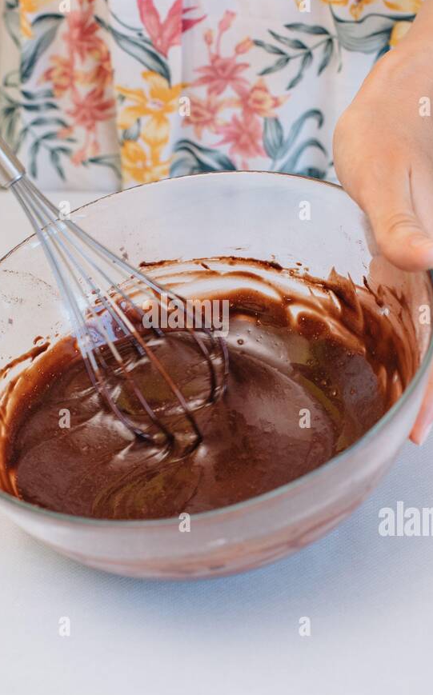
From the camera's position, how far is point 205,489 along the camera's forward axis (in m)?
0.60

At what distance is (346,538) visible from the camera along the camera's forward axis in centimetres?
62

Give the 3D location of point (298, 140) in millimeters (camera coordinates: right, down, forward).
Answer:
(81, -207, 1002)

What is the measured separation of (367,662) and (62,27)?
70 centimetres

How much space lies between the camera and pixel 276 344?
73 cm

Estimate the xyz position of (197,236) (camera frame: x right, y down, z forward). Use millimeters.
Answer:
(-15, -85, 766)

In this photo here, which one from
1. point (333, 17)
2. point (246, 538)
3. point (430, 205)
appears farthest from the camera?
point (333, 17)

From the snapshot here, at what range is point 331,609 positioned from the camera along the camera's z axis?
58cm

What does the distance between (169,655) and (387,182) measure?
317 mm

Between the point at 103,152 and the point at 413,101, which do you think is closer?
the point at 413,101

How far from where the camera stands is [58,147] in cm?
105

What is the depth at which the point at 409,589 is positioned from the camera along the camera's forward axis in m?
0.59

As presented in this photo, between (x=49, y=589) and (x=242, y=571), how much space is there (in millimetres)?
124

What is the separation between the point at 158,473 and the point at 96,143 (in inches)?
20.7

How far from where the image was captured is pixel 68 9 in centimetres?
98

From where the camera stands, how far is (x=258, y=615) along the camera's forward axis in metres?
0.58

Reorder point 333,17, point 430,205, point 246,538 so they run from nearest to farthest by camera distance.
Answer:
1. point 246,538
2. point 430,205
3. point 333,17

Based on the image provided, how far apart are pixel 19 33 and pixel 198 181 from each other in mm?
404

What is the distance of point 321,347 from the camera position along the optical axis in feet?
2.36

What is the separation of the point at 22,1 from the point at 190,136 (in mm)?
209

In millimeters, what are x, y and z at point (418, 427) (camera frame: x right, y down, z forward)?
(119, 47, 593)

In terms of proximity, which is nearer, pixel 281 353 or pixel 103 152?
pixel 281 353
